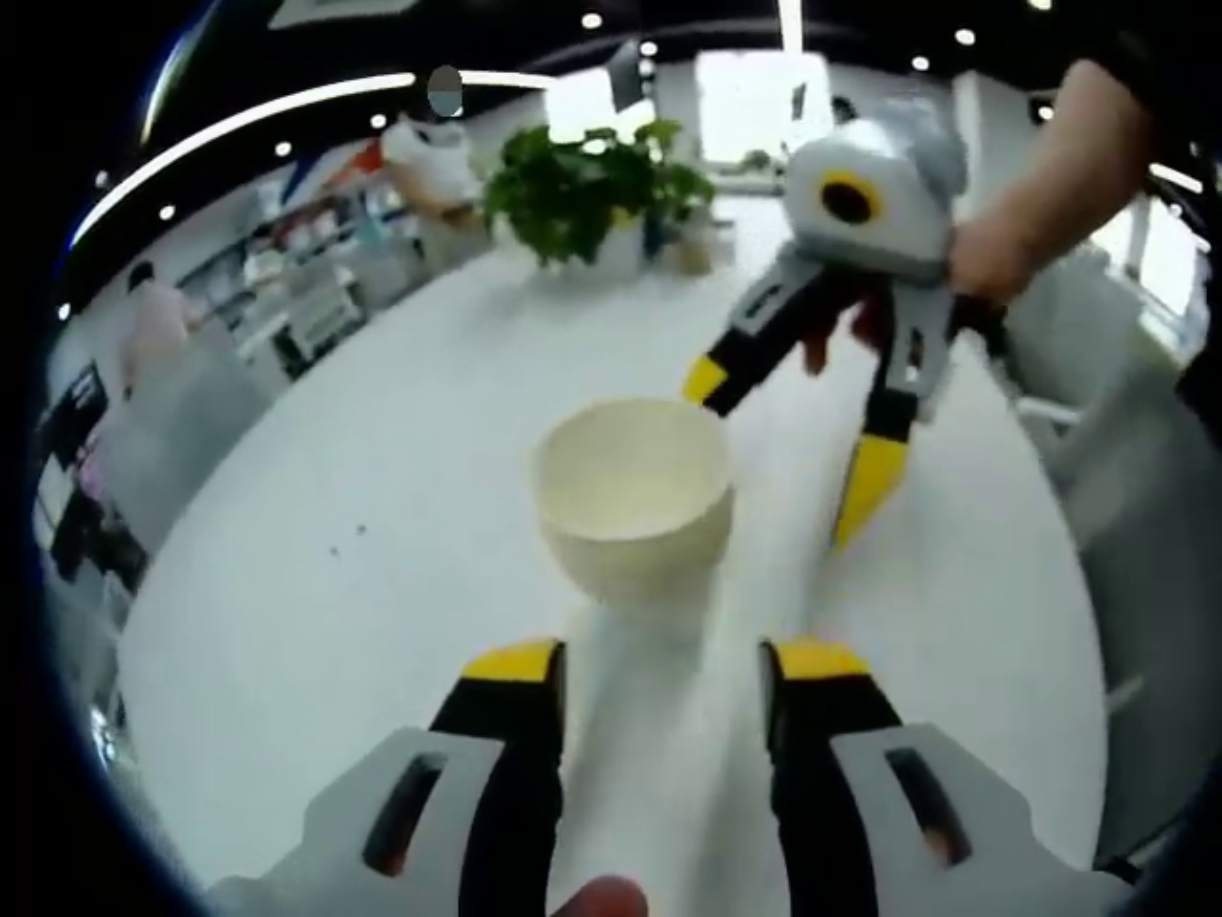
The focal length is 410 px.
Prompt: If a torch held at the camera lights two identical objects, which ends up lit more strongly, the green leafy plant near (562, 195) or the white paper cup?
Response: the white paper cup

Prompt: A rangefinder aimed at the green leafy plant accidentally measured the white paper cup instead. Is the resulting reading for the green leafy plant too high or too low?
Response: too low

